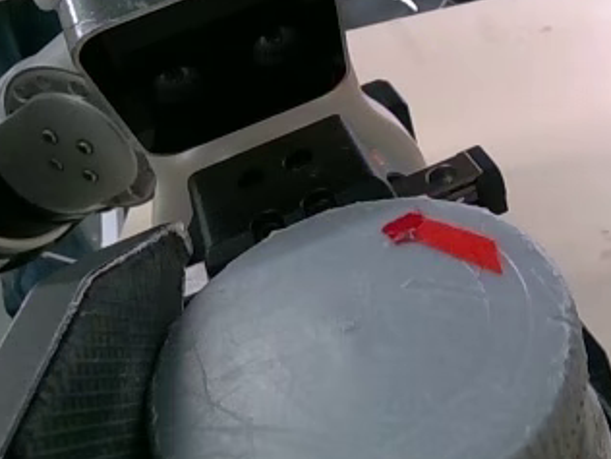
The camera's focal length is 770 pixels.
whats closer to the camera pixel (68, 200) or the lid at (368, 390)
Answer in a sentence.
Pretty sure it's the lid at (368, 390).
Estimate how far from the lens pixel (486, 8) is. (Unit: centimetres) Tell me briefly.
Roughly 61.6 cm from the viewpoint.
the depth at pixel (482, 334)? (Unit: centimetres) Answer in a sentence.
The depth is 8.3 cm.
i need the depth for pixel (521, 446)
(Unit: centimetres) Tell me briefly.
Somewhere near 7.2 cm.
